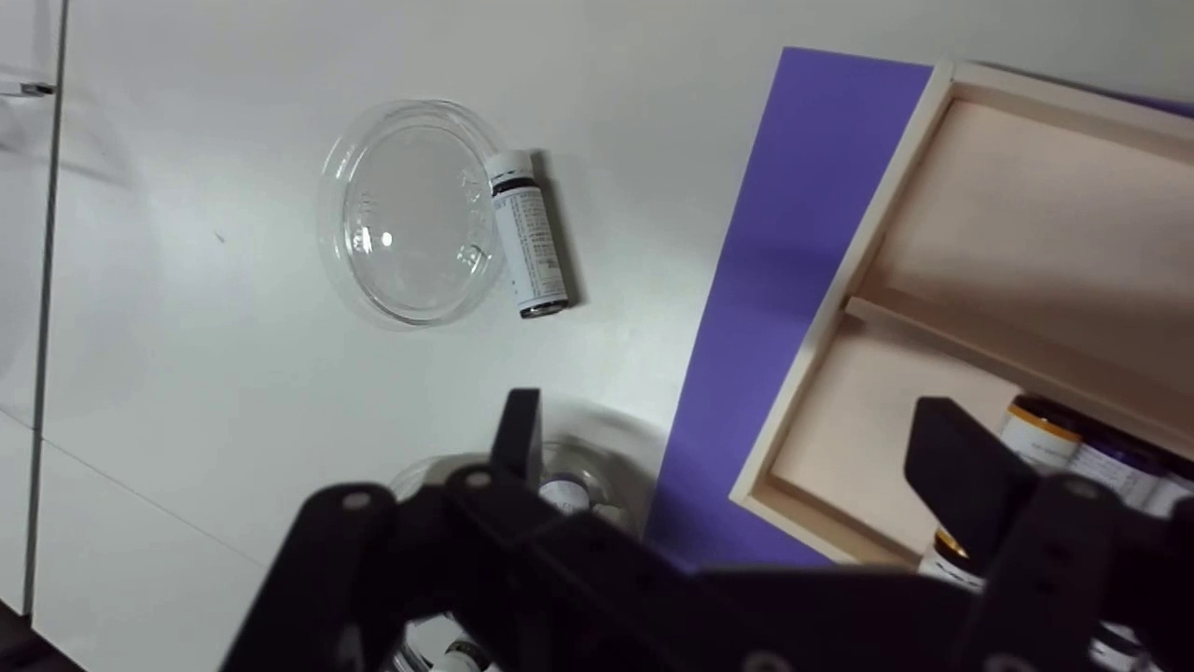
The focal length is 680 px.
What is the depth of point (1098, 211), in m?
0.236
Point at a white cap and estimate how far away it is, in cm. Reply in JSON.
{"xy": [507, 166], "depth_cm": 31.8}
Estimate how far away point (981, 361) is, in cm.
23.8
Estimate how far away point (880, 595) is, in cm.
9.1
